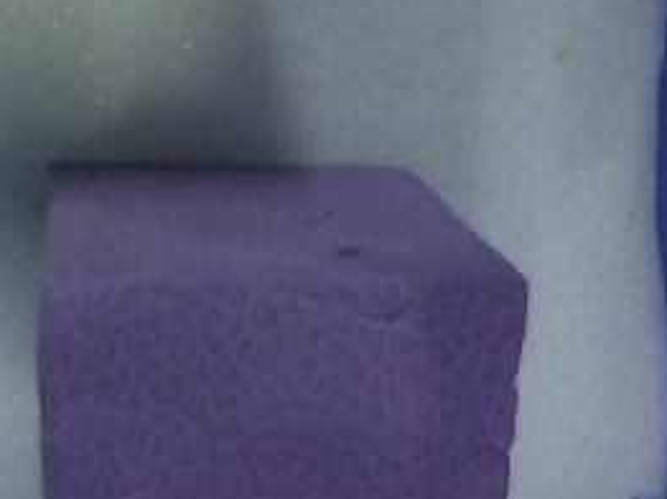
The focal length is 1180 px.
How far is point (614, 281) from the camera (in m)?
0.201
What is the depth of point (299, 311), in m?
0.141
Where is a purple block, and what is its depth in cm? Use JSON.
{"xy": [283, 350], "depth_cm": 14.2}
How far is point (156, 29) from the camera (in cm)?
18.6
